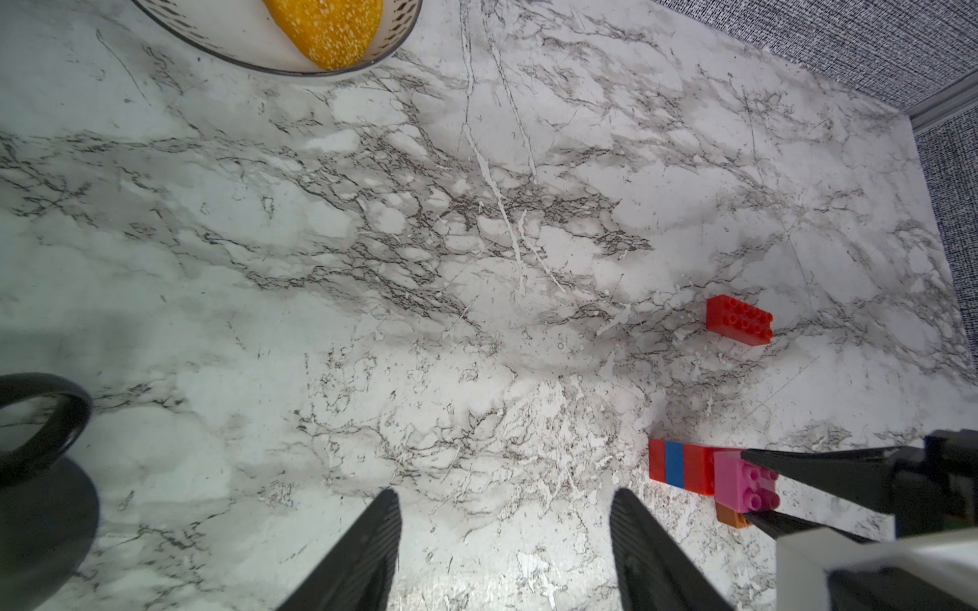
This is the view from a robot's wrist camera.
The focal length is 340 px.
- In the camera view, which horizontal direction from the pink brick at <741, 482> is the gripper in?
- left
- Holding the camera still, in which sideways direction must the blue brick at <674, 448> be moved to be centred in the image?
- left
